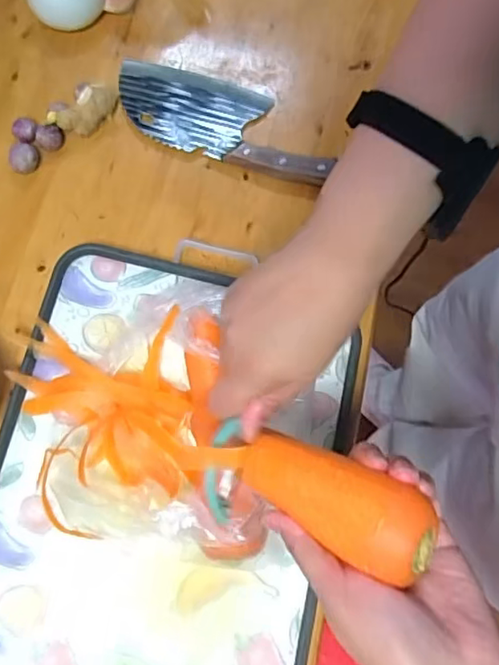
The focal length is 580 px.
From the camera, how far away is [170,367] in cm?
51.4

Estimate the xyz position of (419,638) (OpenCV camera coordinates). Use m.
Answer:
(0.081, 0.147, 0.319)

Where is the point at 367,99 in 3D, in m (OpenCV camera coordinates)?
(0.072, -0.144, 0.350)

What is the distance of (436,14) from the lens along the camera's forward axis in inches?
12.53

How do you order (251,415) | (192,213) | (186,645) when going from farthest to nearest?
(192,213) → (186,645) → (251,415)

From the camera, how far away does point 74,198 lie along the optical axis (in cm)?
54.6

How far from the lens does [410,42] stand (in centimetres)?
32.6

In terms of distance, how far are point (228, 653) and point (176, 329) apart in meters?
0.251

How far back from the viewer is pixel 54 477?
0.468m

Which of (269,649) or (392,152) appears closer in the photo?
(392,152)

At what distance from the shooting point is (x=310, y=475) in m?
0.358

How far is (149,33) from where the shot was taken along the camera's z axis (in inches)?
22.79

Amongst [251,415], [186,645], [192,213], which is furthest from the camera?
[192,213]

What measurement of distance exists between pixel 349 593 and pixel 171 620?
20.6 cm

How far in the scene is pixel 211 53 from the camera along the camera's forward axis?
0.581 m

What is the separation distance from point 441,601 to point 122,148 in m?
0.451

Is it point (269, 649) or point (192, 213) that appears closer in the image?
point (269, 649)

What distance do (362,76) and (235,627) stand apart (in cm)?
52.6

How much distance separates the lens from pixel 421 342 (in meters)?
0.850

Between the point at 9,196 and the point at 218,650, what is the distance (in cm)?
43.5

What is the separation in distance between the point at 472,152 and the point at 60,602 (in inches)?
17.65

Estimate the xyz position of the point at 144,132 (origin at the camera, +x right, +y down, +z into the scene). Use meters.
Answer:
(-0.107, -0.203, 0.557)

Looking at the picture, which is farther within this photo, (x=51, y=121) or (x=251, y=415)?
(x=51, y=121)
